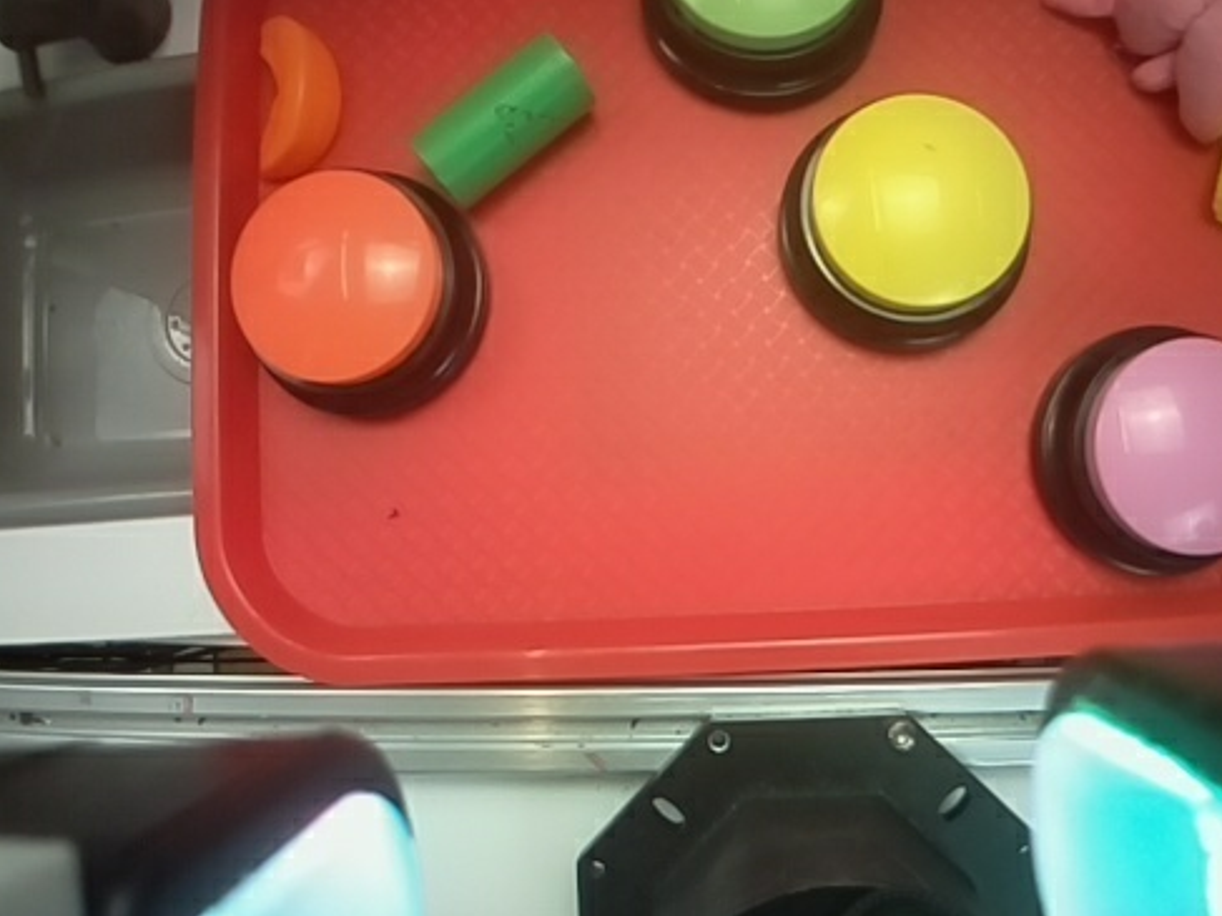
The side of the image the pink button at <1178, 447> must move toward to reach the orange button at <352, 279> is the left.
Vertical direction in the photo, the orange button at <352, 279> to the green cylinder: up.
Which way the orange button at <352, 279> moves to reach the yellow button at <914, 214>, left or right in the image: right.
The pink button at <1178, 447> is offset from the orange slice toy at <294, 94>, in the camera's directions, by 0.307 m right, 0.128 m down and 0.013 m back.
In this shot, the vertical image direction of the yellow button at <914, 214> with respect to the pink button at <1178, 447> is up.
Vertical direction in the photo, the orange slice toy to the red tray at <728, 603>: down.
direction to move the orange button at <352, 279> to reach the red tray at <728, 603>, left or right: right
